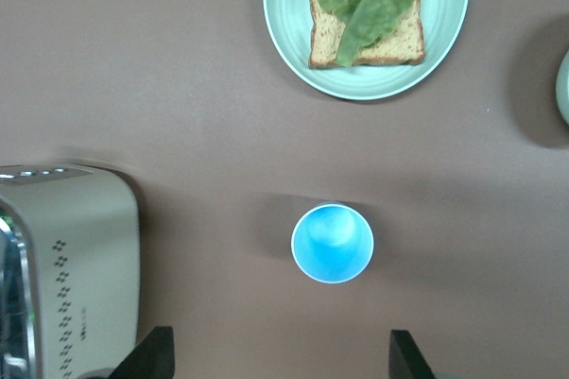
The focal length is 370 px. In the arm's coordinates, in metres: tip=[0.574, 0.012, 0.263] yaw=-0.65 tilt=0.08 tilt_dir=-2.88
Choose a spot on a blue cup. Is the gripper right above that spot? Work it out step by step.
Blue cup: at (333, 239)
Spot straight below the gripper: (307, 232)
Error right in the image: about 0.029 m
Error up in the image: about -0.010 m
Image right, in the arm's axes = (cos(yaw), sin(yaw)) = (cos(-0.65), sin(-0.65)) = (0.796, -0.605)
Image up, in the arm's axes = (-sin(yaw), cos(yaw)) = (0.605, 0.796)
Move = error right * image right + error up * image up = 0.029 * (0.796, -0.605) + (-0.010) * (0.605, 0.796) = (0.017, -0.026) m
New position = tip + move = (0.574, 0.012) + (0.017, -0.026) = (0.591, -0.014) m
Distance to move = sqrt(0.017^2 + (-0.026)^2) = 0.031 m
Lined up (within 0.02 m)? 0.031 >= 0.02, so no
